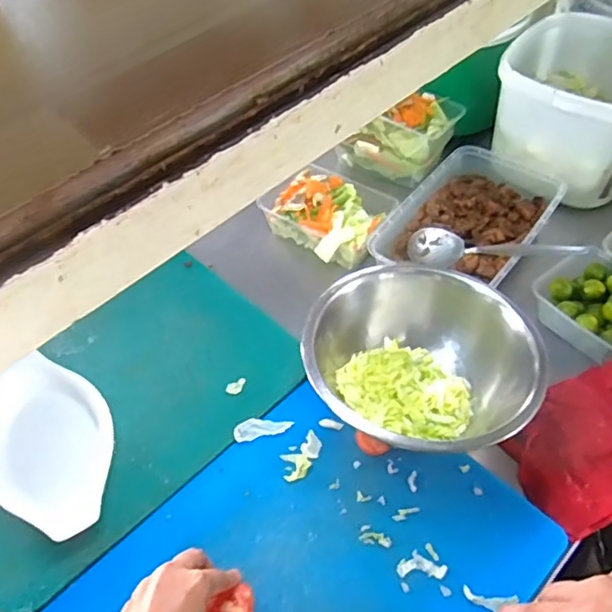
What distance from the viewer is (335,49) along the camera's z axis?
193mm

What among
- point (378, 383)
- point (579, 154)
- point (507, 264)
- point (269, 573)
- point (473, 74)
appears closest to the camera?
point (269, 573)

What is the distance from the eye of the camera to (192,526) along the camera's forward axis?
57.7cm

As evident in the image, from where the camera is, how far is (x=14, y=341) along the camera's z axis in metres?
0.149

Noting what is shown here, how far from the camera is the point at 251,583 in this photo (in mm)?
540

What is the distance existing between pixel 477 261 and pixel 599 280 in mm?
149

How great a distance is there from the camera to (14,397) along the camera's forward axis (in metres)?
0.646

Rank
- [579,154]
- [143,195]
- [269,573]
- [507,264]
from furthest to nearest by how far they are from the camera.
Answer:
[579,154]
[507,264]
[269,573]
[143,195]

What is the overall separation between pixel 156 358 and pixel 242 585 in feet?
0.891

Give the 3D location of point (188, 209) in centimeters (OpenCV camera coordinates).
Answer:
(-3.3, -2.7, 16.9)

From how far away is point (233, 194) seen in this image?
0.594ft

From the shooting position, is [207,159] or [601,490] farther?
[601,490]

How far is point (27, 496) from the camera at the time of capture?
0.574 m

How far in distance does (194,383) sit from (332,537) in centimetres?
22.5

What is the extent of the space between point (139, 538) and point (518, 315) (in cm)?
43.8

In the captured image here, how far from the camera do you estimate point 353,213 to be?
32.18 inches

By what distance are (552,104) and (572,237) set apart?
20.6 centimetres

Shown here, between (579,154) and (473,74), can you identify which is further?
(473,74)

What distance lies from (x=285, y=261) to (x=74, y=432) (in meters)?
0.357

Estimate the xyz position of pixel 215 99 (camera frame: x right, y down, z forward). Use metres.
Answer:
(-0.026, -0.059, 0.171)

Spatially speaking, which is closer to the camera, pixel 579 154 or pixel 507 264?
pixel 507 264

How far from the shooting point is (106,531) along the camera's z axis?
0.573 meters

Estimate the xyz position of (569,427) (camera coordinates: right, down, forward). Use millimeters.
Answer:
(277, 128, 626)
